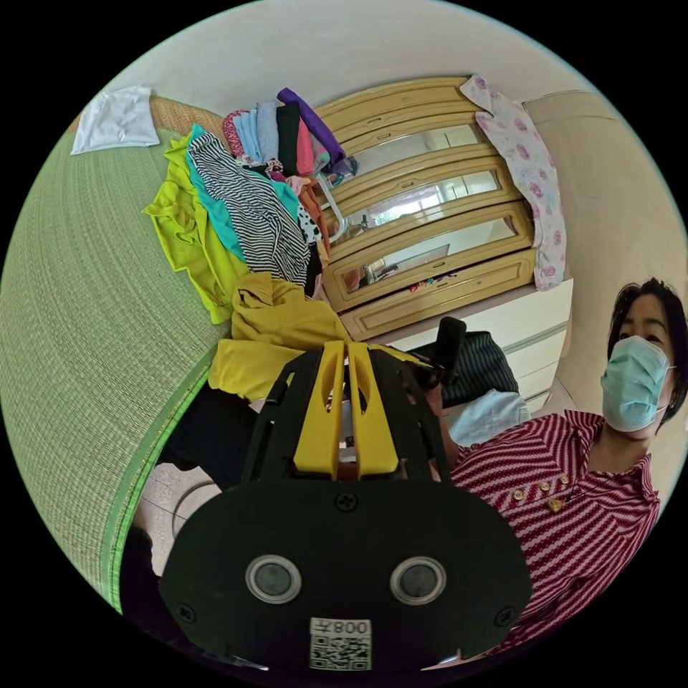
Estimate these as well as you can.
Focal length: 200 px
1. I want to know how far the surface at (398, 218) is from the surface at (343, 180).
Around 43.7 cm
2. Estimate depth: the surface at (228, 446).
Around 28.7 cm
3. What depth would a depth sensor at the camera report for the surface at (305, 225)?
Around 66.1 cm
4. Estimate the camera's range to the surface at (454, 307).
Around 144.8 cm
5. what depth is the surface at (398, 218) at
Around 113.8 cm
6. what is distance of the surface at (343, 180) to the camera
Around 100.6 cm
